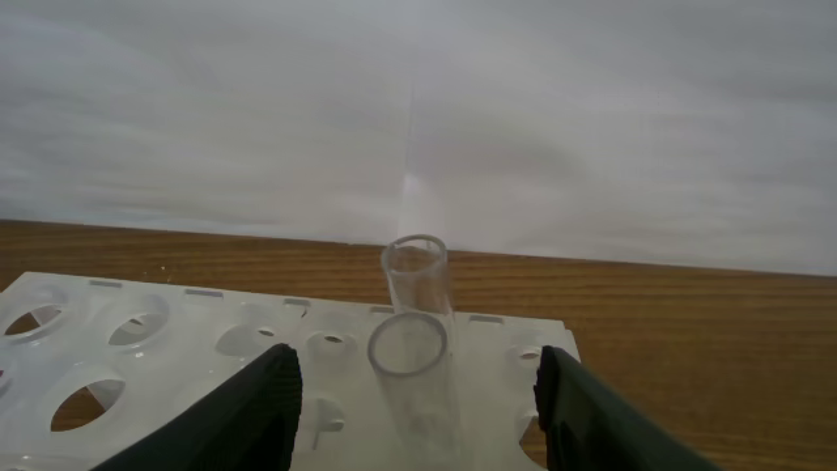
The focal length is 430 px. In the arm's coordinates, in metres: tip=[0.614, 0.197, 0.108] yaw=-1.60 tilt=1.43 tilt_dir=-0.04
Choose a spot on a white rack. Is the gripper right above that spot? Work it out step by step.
White rack: pixel (157, 327)
Where the gripper would land: (407, 453)
Offset right in the image ≈ -0.079 m
Offset up in the image ≈ 0.026 m
Image right, in the arm's axes = (cos(yaw), sin(yaw)) = (cos(-1.60), sin(-1.60)) = (-0.029, -1.000)
Image up, in the arm's axes = (-sin(yaw), cos(yaw)) = (1.000, -0.029)
Move = offset right × image right + offset up × image up = -0.079 × (-0.029, -1.000) + 0.026 × (1.000, -0.029) = (0.028, 0.078) m
New position = tip + move = (0.614, 0.197) + (0.028, 0.078) = (0.642, 0.275) m
Distance to move = √(0.028² + 0.078²) = 0.083 m
Lined up (within 0.02 m)? 0.083 ≥ 0.02, so no
